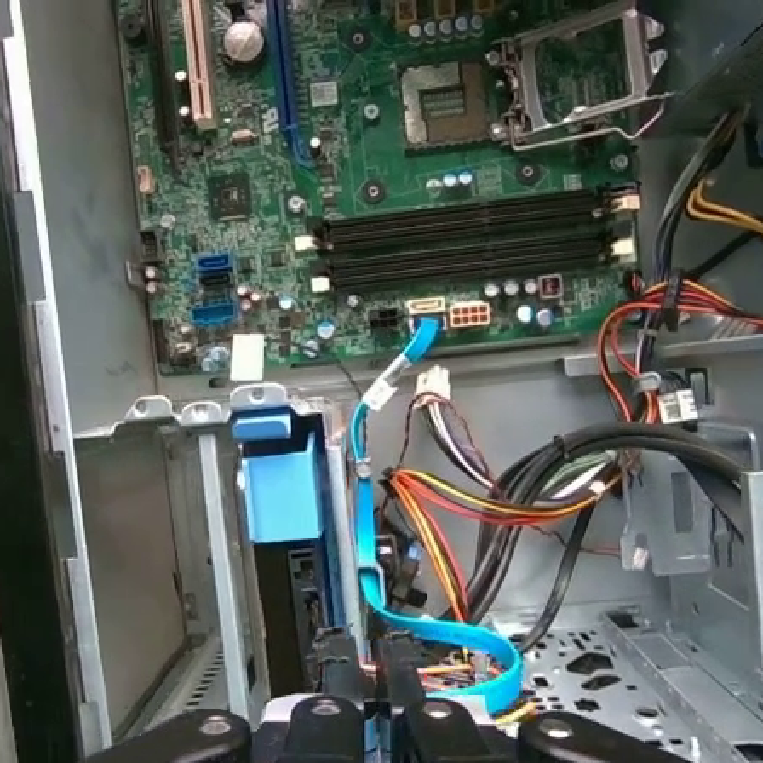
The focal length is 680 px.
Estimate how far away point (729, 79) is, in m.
0.27
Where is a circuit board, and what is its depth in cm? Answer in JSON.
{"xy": [377, 126], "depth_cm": 33.6}
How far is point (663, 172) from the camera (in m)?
0.33
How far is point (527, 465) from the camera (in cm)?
30.3
